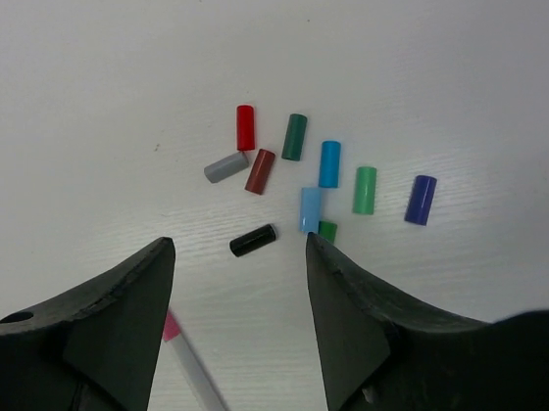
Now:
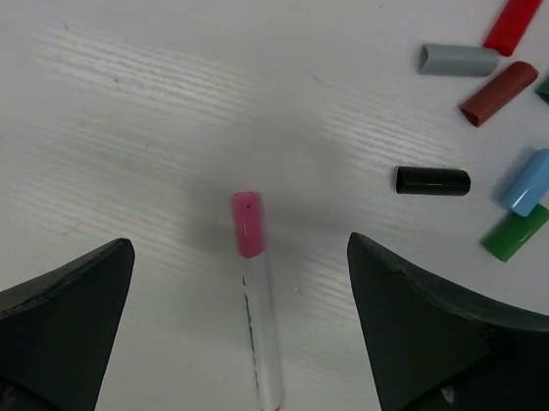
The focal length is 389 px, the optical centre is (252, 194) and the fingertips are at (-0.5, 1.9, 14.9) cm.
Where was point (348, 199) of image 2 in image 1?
[215, 275]
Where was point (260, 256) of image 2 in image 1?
[179, 336]
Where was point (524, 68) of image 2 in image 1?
[263, 151]
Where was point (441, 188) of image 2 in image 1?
[258, 240]
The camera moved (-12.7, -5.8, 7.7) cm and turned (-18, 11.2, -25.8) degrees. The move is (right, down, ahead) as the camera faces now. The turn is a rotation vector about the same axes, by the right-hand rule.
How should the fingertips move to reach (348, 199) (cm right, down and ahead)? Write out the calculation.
In image 1: (215, 275)
Lens distortion: small
With the camera's turn undone = (215, 275) rotated by (18, -11.2, 25.8) degrees = (133, 113)
Disparity in x = 133 - 348 = -215 px
Pixels from centre = 133 - 252 = -119 px
Depth = (focal length * move right - pixels from centre * move ahead) / disparity = (389 * (-12.7) - (-119) * 7.7) / (-215) = (-4940.3 - (-916.3)) / (-215) = -4024 / (-215) = 18.7 cm
Right of the camera = (x - centre x) * depth / focal length = (348 - 252) * 18.7 / 389 = 4.6 cm
Down from the camera = (y - centre y) * depth / focal length = (199 - 194) * 18.7 / 389 = 0.2 cm
From the fingertips = (right, down, depth) - fingertips = (4.6, 0.2, 18.7) - (-0.5, 1.9, 14.9) = (5.1, -1.7, 3.8) cm
Between the fingers? no
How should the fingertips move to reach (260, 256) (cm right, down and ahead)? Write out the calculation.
In image 1: (179, 336)
Lens distortion: small
With the camera's turn undone = (179, 336) rotated by (18, -11.2, 25.8) degrees = (74, 153)
Disparity in x = 74 - 260 = -186 px
Pixels from centre = 74 - 252 = -178 px
Depth = (focal length * move right - pixels from centre * move ahead) / disparity = (389 * (-12.7) - (-178) * 7.7) / (-186) = (-4940.3 - (-1370.6)) / (-186) = -3569.7 / (-186) = 19.2 cm
Right of the camera = (x - centre x) * depth / focal length = (260 - 252) * 19.2 / 389 = 0.4 cm
Down from the camera = (y - centre y) * depth / focal length = (256 - 194) * 19.2 / 389 = 3.1 cm
From the fingertips = (right, down, depth) - fingertips = (0.4, 3.1, 19.2) - (-0.5, 1.9, 14.9) = (0.9, 1.2, 4.3) cm
Between the fingers? no
